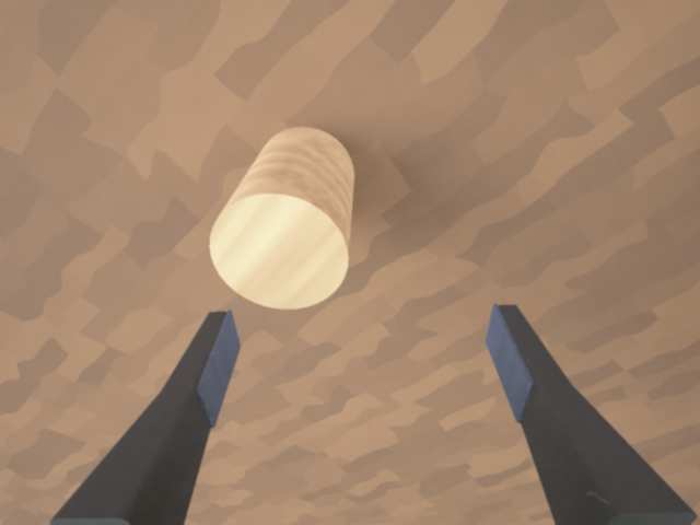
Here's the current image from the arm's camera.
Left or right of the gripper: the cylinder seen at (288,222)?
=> It's left for the cylinder seen at (288,222).
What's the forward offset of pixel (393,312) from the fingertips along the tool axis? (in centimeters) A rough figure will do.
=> Roughly 5 cm.
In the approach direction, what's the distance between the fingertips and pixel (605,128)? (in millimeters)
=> 44 mm or so.
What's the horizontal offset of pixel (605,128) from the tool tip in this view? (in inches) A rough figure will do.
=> Best guess: 3 in right.
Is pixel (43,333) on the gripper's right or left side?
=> Pretty sure it's left.
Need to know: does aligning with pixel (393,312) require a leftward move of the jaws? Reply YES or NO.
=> NO.
